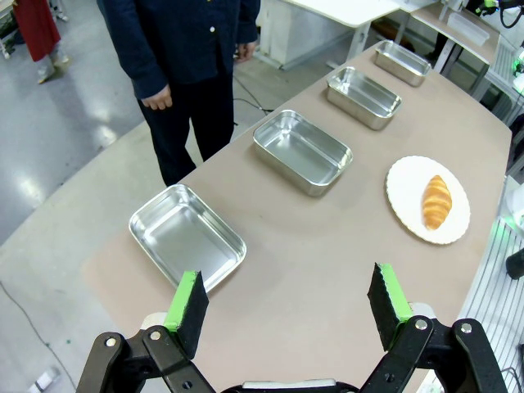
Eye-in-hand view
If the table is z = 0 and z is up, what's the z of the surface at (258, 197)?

roughly 0 mm

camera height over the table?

roughly 483 mm

